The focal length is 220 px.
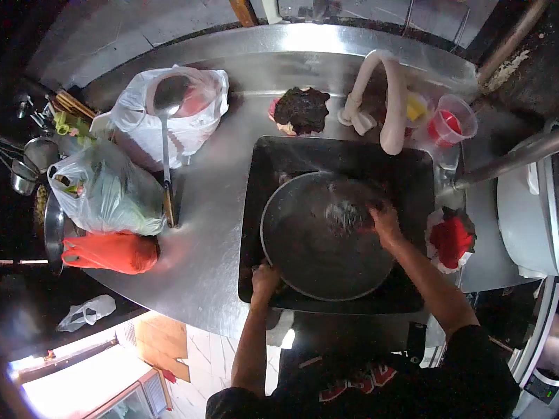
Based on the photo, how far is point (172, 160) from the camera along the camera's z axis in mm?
504

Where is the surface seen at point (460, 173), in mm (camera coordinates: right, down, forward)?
(463, -96, 402)

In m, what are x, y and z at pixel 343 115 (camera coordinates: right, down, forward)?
(0.147, -0.221, 0.452)

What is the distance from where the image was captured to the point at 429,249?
15.84 inches

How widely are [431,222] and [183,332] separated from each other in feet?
5.369

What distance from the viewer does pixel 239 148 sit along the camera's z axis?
0.515 metres

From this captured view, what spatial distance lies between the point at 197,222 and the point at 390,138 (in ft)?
1.540

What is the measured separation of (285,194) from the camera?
0.744 m

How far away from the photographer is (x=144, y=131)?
41.2cm

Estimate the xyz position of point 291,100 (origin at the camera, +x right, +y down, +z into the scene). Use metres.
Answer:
(0.025, -0.272, 0.489)

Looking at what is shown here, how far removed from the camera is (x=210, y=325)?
0.470 m

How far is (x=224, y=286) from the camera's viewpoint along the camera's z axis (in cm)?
48.2

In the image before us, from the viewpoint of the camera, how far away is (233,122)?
522 millimetres

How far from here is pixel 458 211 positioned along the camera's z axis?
39.4 cm

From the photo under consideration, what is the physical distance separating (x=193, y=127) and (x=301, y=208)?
0.461 metres
